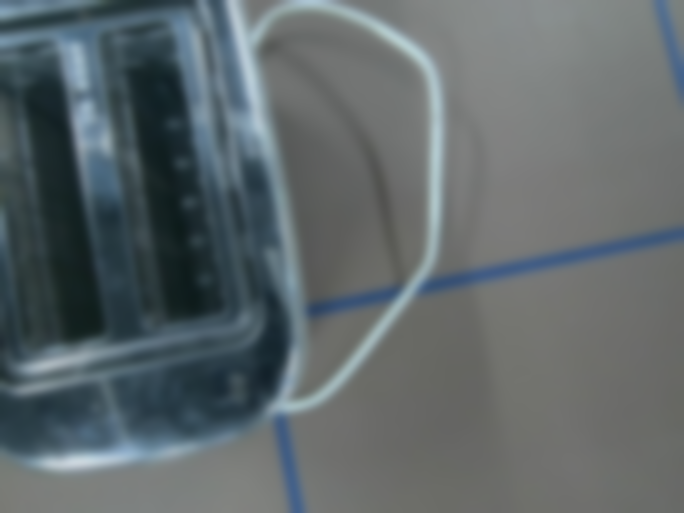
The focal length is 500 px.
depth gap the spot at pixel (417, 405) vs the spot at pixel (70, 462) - 19 cm
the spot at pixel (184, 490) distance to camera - 39 cm
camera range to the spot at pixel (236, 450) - 39 cm
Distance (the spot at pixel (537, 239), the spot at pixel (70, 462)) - 36 cm
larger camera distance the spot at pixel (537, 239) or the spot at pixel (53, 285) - The spot at pixel (537, 239)
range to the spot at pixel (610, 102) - 43 cm
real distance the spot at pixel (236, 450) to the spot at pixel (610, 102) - 43 cm
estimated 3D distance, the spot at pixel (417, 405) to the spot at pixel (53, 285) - 27 cm
